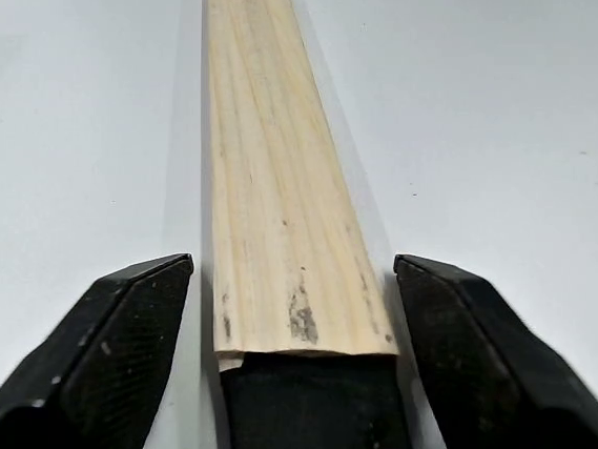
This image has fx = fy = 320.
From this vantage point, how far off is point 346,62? About 16.0 centimeters.
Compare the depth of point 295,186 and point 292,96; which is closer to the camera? Point 295,186.
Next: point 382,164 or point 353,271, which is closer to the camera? Point 353,271.
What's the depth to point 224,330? About 7.5 centimeters.
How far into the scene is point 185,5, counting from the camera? About 17.7 centimeters.
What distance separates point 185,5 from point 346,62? About 9.2 centimeters.
